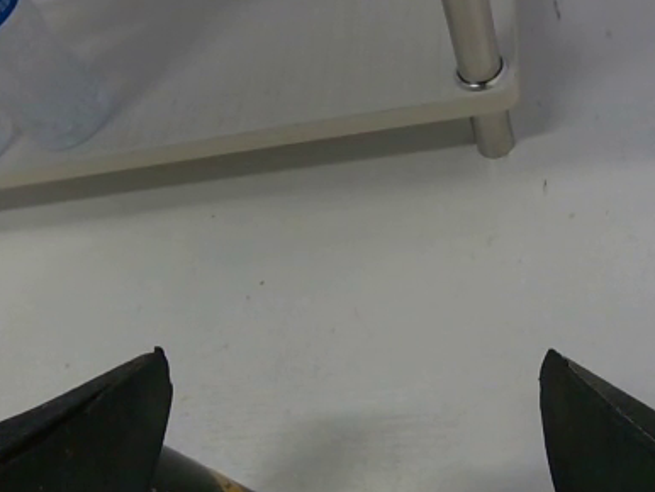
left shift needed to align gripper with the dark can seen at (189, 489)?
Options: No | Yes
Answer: Yes
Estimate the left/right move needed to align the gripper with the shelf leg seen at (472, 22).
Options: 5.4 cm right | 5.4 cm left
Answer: 5.4 cm right
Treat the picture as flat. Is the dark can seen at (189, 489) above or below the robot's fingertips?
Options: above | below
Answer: below
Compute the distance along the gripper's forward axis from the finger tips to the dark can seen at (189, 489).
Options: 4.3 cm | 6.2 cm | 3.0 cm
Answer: 3.0 cm
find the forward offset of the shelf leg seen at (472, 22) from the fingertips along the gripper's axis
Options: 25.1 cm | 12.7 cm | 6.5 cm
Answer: 25.1 cm
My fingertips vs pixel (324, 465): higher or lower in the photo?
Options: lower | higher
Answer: higher
